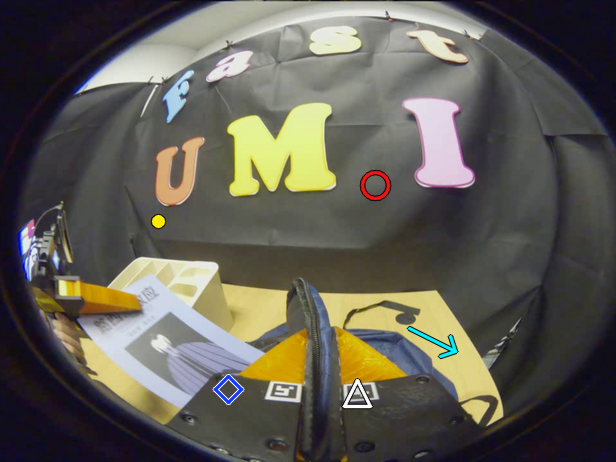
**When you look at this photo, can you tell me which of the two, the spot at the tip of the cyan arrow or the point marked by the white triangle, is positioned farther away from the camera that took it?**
The spot at the tip of the cyan arrow

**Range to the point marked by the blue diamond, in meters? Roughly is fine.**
~0.06 metres

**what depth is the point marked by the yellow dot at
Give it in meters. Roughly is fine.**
~0.74 metres

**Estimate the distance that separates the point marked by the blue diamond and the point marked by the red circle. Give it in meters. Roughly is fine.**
~0.53 metres

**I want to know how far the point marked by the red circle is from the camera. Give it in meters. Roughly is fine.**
~0.51 metres

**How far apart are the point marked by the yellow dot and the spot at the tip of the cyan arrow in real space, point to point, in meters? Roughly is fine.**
~1.12 metres

